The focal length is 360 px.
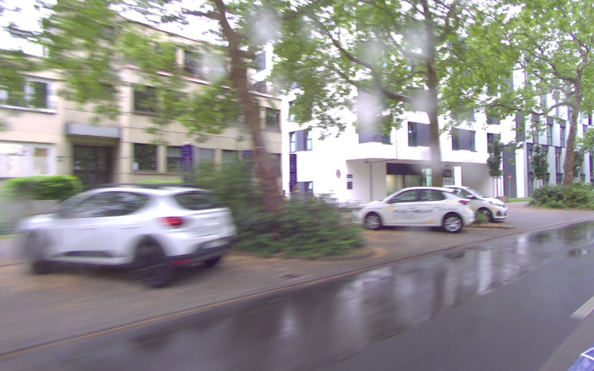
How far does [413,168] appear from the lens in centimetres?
3559

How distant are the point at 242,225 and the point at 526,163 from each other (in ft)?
145

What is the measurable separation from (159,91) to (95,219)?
6.01m

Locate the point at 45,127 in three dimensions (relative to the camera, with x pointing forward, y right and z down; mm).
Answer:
(15910, -11012, -2439)

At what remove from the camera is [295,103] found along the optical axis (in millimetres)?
19030

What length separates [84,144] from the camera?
58.1ft

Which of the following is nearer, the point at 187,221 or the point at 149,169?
the point at 187,221

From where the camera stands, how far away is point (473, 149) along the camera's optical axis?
36.0m

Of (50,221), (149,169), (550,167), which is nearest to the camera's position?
(50,221)

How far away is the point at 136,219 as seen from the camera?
576 cm

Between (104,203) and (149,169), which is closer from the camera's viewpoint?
(104,203)

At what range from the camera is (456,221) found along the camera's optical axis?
37.0 feet

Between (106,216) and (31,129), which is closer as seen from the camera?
(106,216)

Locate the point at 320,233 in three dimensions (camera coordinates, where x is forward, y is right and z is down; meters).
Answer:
(7.50, 0.49, 0.97)

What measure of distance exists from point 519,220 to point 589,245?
626 cm

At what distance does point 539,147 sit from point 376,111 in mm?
26975

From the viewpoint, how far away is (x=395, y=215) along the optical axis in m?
12.0

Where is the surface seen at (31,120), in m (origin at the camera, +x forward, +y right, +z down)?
(15.59, -11.37, -2.68)

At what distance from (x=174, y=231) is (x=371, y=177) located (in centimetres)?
2820

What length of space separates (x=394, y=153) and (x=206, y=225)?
85.1 feet

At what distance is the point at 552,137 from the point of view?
4733 cm

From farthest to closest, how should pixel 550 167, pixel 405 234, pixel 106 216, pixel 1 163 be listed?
pixel 550 167
pixel 1 163
pixel 405 234
pixel 106 216

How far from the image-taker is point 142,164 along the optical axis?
2290 cm
